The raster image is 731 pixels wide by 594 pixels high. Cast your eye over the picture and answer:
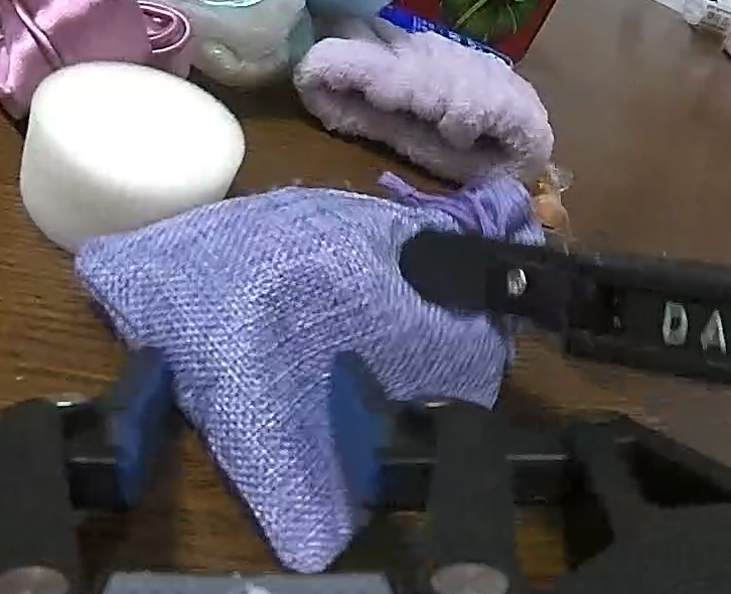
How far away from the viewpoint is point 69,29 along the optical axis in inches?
7.83

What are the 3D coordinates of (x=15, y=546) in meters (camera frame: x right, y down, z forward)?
(-0.033, 0.026, 0.066)

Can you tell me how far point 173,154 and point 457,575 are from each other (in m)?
0.147

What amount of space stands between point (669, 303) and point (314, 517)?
3.18 inches

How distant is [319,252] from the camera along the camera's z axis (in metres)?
0.170

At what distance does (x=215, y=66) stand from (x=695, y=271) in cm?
18.7

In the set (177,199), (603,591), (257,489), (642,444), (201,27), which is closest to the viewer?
(603,591)

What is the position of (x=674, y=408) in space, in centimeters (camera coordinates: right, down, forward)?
(11.2, 4.3, 25.6)

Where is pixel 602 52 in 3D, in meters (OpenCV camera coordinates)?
(0.190, -0.182, 0.545)

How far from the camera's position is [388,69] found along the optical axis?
0.876ft

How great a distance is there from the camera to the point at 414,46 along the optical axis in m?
0.288

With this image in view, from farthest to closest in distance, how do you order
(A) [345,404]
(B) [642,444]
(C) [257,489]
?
(C) [257,489] → (A) [345,404] → (B) [642,444]

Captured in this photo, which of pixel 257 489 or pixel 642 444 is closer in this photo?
pixel 642 444

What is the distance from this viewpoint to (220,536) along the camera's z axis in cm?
15.4

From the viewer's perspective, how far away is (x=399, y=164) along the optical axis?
292 mm

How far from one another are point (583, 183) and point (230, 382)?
25.0 cm

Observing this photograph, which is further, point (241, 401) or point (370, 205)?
point (370, 205)

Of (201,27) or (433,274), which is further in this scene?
(201,27)

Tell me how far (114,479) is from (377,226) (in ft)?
0.345

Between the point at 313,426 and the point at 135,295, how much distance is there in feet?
0.162

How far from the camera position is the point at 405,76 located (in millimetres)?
267

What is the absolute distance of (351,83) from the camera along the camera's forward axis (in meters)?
0.269

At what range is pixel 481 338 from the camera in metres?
0.185
